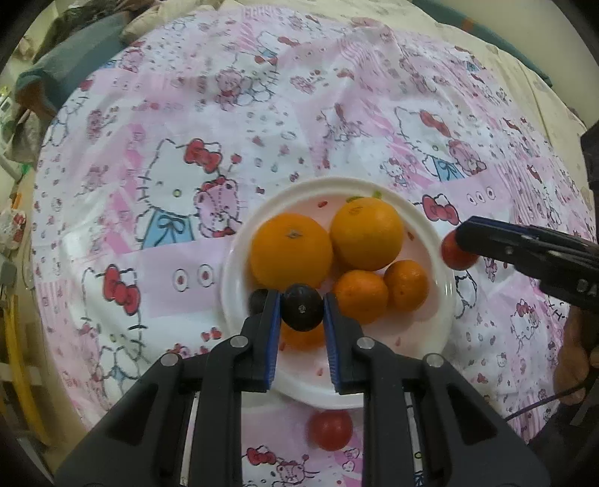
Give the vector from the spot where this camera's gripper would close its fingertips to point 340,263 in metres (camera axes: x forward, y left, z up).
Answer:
(0.048, -0.031, 0.016)

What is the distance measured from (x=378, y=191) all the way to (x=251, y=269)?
13.6cm

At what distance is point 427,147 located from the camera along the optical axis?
255 mm

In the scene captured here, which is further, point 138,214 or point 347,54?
point 347,54

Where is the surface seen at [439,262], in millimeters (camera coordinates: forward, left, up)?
(185, -128, -21)

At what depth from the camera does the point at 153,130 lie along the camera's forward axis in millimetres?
215

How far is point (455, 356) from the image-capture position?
16.2 centimetres

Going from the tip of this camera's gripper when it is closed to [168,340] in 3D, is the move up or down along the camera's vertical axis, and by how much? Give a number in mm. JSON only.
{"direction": "down", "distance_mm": 43}

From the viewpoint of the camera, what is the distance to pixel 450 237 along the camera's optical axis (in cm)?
12.8

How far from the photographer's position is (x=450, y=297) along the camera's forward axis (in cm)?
16.8

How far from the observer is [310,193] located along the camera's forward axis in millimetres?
207

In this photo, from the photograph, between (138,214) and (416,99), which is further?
(416,99)

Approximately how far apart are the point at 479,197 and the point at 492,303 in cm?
13.2

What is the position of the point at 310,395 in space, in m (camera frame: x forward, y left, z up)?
(0.136, -0.007, -0.109)

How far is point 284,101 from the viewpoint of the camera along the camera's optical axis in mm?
259

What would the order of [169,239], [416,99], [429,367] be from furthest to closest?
[416,99] → [169,239] → [429,367]

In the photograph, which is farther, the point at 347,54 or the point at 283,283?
the point at 347,54

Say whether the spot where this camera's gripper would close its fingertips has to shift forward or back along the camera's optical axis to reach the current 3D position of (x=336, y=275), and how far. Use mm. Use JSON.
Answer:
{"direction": "forward", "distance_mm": 52}

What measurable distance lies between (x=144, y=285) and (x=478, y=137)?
455mm

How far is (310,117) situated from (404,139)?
126 mm

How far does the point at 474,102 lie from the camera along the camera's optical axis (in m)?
0.321

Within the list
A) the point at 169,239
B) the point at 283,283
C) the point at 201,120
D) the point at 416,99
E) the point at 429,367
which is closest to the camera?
the point at 429,367

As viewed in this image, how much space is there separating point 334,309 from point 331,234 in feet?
0.277

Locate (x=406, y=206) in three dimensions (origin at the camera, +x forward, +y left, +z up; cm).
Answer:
(20.3, -10.1, 3.2)

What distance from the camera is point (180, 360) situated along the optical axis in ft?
0.220

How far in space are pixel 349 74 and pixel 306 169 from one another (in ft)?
0.618

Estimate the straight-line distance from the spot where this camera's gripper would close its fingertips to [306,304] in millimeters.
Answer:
21
